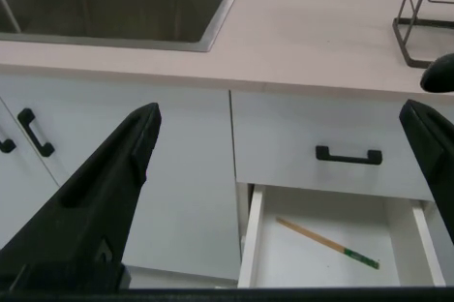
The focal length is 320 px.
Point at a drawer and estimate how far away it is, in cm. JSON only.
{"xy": [376, 225], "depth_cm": 71.1}
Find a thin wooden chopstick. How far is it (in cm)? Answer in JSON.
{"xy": [290, 225], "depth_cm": 70.7}
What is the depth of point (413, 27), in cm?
54.8
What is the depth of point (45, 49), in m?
0.473
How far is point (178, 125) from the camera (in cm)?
49.9
